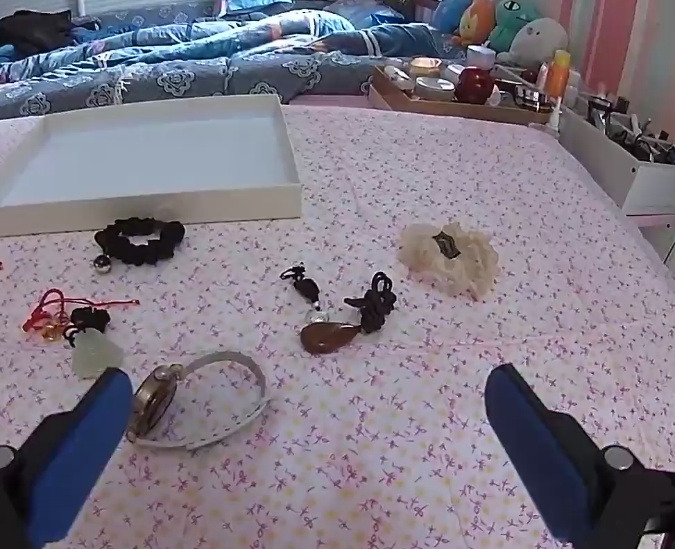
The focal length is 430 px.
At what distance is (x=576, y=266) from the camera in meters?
0.357

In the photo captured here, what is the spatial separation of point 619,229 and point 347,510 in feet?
1.320

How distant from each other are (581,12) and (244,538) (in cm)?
128.7

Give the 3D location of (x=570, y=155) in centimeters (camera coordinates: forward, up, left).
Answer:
(53.7, 16.4, -34.1)

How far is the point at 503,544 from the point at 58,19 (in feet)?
9.242

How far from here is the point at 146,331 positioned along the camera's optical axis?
26.4 cm

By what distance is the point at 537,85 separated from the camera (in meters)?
0.793

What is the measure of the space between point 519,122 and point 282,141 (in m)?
0.502

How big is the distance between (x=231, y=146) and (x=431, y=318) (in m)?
0.308

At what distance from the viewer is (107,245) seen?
306 mm

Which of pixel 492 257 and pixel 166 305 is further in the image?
pixel 492 257

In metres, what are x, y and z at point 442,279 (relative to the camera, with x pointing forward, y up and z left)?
(0.323, -0.004, -0.081)

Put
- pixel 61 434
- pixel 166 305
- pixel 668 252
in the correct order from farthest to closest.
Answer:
pixel 668 252, pixel 166 305, pixel 61 434

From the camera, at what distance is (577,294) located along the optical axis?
1.074 ft

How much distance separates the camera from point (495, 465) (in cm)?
21.4

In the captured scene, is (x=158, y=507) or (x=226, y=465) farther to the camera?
(x=226, y=465)

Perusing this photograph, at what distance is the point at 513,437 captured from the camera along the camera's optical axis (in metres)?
0.092

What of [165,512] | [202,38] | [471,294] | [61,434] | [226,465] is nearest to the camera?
[61,434]

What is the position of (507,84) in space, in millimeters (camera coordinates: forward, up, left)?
(764, 380, -355)

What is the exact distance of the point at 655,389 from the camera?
0.825 feet

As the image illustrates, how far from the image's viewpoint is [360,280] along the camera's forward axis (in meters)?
0.323

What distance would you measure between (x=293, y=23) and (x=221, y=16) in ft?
3.171

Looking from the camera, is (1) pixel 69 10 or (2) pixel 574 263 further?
(1) pixel 69 10
